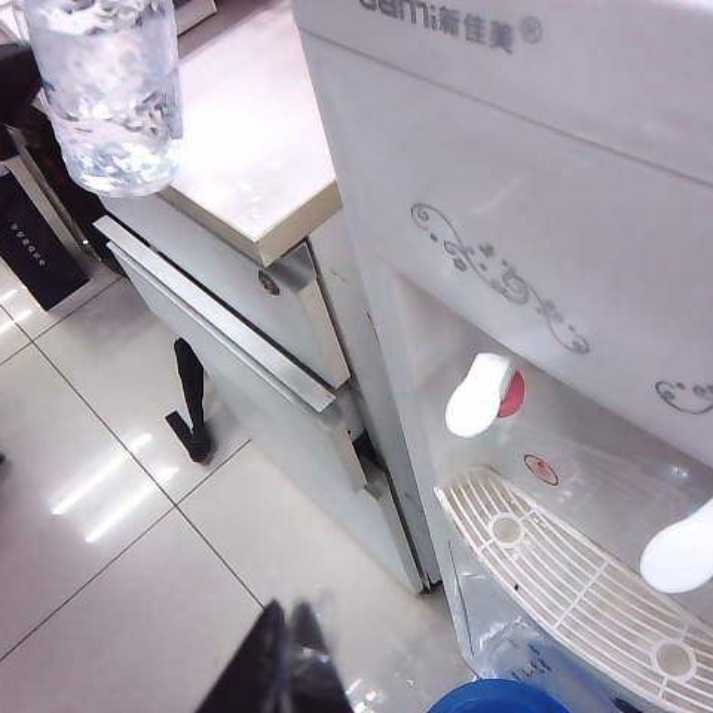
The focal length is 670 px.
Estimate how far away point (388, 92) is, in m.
0.23
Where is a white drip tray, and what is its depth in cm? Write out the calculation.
Position in the image: (581, 594)
Endpoints: (570, 649), (629, 569)
Size in the image = √((629 - 570)² + (649 - 569)²) = 99 px
Real size ≈ 6.2 cm
Depth = focal length · real size / size in the image = 670 · 6.2 / 99 = 42.0 cm
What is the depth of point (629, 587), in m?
0.42
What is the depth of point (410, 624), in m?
1.09
